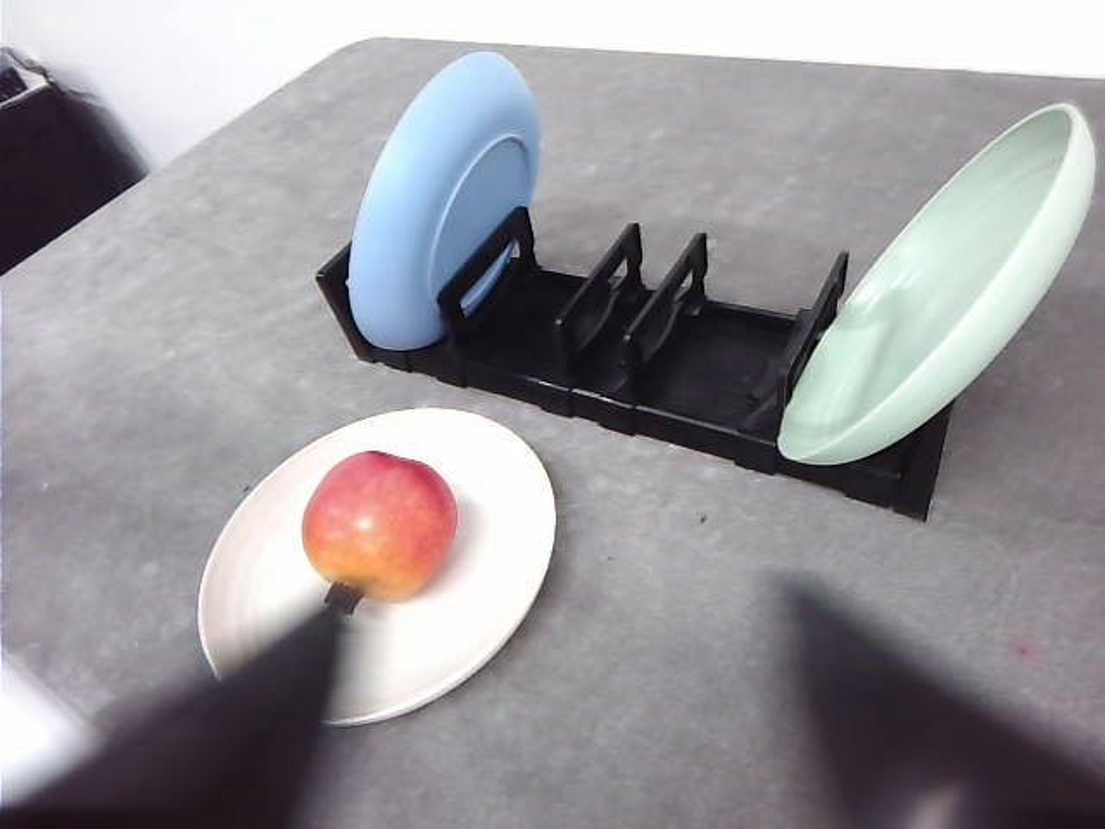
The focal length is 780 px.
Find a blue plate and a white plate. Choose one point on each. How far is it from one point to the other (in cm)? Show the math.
Blue plate: at (454, 171), depth ~ 44.8 cm
White plate: at (411, 648), depth ~ 41.1 cm
Gap in the image plane ~ 26.2 cm
Depth gap = 44.8 - 41.1 = 3.7 cm
Distance = sqrt(gap in the image plane**2 + depth gap**2) = sqrt(26.2**2 + 3.7**2) = 26.5 cm
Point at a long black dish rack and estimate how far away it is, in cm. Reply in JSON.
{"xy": [669, 363], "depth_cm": 51.7}
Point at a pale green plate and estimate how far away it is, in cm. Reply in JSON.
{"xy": [969, 268], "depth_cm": 41.2}
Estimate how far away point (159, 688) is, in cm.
42.6
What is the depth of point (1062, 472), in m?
0.411
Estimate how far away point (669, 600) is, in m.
0.405
